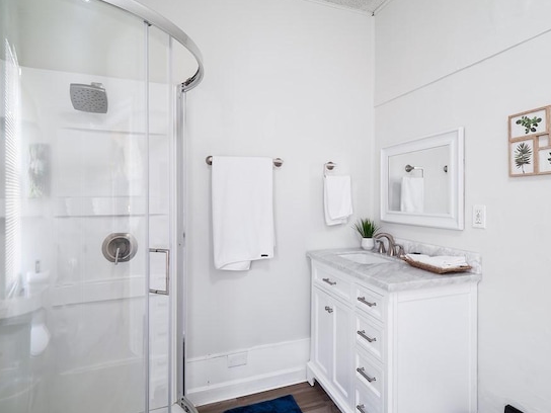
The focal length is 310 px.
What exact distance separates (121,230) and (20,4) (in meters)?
0.71

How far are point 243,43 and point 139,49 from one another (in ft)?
3.64

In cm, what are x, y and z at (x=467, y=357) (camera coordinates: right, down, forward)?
(94, 74, 144)

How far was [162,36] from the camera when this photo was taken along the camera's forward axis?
3.91 ft

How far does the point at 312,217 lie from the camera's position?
2179mm

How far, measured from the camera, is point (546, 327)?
1187mm

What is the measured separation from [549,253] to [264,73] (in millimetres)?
1821

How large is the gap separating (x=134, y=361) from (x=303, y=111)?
1749 millimetres

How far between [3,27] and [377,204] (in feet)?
6.82

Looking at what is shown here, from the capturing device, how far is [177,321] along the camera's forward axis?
1.70 metres

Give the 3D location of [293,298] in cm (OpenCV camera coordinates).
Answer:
(13, 64, 213)

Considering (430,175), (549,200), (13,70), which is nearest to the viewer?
(13,70)

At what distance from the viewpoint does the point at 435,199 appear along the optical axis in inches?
68.2

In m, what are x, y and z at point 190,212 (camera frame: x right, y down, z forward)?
(-0.51, 0.04, 1.94)

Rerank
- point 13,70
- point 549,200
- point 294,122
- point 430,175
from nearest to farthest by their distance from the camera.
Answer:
point 13,70
point 549,200
point 430,175
point 294,122

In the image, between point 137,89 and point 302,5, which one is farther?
point 302,5

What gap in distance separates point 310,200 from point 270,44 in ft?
3.51

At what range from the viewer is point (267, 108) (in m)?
2.09

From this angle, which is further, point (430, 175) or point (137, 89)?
point (430, 175)

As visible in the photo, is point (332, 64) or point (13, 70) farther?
point (332, 64)

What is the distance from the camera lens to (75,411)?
1.05 m

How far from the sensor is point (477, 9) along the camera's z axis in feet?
4.95

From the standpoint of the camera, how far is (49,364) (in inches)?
39.7
